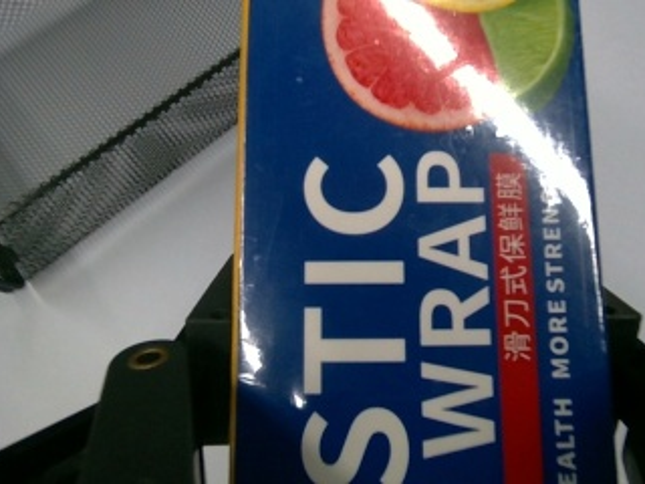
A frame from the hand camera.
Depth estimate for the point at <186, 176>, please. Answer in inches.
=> Roughly 10.3 inches.
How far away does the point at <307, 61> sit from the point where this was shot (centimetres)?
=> Roughly 7.7 centimetres.
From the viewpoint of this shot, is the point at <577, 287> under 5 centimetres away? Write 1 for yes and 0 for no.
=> 0
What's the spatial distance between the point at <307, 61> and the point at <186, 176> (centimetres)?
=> Roughly 20.1 centimetres.
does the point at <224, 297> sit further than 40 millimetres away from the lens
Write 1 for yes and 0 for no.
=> 1
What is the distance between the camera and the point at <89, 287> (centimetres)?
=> Roughly 24.6 centimetres.
